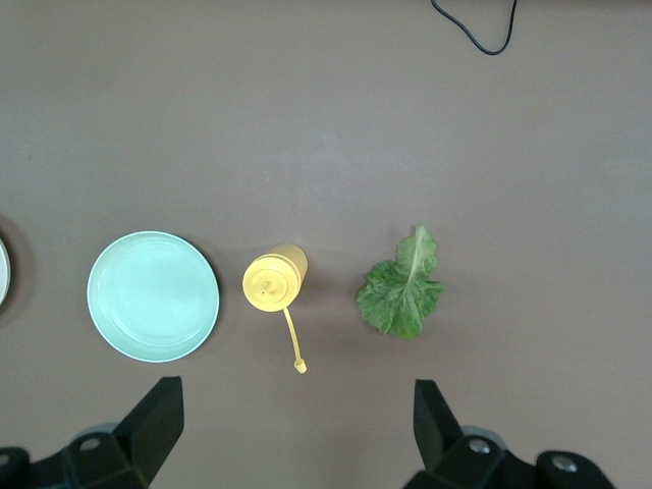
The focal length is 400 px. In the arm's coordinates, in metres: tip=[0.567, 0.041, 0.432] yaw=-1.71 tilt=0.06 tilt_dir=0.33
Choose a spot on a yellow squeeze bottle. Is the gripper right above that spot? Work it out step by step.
Yellow squeeze bottle: pixel (272, 279)
Going straight down, the gripper lands at: (326, 267)
Error right in the picture ≈ -0.055 m
Error up in the picture ≈ 0.008 m (as if seen from straight overhead; perspective puts the point's pixel below the landing spot)
Picture right, in the arm's axes = (cos(yaw), sin(yaw)) = (cos(-1.71), sin(-1.71)) = (-0.139, -0.990)
Picture up, in the arm's axes = (-sin(yaw), cos(yaw)) = (0.990, -0.139)
Move = error right × picture right + error up × picture up = -0.055 × (-0.139, -0.990) + 0.008 × (0.990, -0.139) = (0.016, 0.053) m
New position = tip + move = (0.567, 0.041) + (0.016, 0.053) = (0.583, 0.094) m
Length of the move = √(0.016² + 0.053²) = 0.055 m
Lined up (within 0.02 m)? 0.055 ≥ 0.02, so no
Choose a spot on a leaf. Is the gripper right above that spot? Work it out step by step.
Leaf: pixel (397, 297)
Going straight down, the gripper lands at: (326, 267)
Error right in the picture ≈ 0.104 m
Error up in the picture ≈ -0.044 m
Picture right, in the arm's axes = (cos(yaw), sin(yaw)) = (cos(-1.71), sin(-1.71)) = (-0.139, -0.990)
Picture up, in the arm's axes = (-sin(yaw), cos(yaw)) = (0.990, -0.139)
Move = error right × picture right + error up × picture up = 0.104 × (-0.139, -0.990) + (-0.044) × (0.990, -0.139) = (-0.058, -0.097) m
New position = tip + move = (0.567, 0.041) + (-0.058, -0.097) = (0.509, -0.056) m
Length of the move = √((-0.058)² + (-0.097)²) = 0.113 m
Lined up (within 0.02 m)? 0.113 ≥ 0.02, so no
